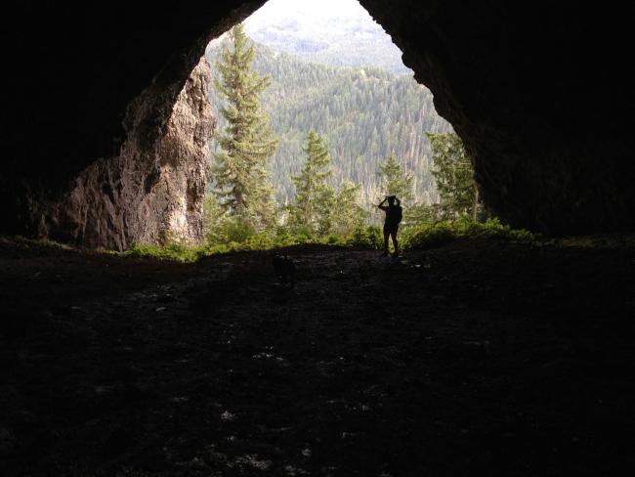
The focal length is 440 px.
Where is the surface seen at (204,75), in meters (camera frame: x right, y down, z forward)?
(-7.28, -10.50, 28.19)

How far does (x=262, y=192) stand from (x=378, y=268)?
33.2m

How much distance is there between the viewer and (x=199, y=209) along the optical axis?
29.6m

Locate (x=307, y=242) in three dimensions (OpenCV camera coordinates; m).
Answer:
(-0.43, 0.18, 18.20)

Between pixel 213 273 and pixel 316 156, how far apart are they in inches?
1424

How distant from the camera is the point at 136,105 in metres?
15.6

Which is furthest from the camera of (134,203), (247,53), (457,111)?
(247,53)

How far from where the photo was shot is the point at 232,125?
42.9 m

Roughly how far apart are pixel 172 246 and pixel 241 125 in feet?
93.6

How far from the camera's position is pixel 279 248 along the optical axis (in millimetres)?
16359

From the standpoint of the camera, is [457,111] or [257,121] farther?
[257,121]

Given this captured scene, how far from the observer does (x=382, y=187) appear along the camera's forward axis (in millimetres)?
55969

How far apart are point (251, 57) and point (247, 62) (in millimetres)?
596

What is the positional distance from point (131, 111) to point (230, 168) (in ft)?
83.6

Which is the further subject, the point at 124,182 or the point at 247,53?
the point at 247,53

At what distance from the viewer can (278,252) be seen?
1393 centimetres

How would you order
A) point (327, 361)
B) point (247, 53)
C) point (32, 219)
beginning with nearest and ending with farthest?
1. point (327, 361)
2. point (32, 219)
3. point (247, 53)

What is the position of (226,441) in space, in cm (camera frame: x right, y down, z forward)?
(-69, 154, 331)

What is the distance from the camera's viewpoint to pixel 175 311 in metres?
6.95

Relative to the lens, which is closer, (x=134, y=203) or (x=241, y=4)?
(x=241, y=4)

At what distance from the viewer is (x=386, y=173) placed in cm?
5325

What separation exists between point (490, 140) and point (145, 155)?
14.6 m

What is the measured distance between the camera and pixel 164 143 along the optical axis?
84.8ft
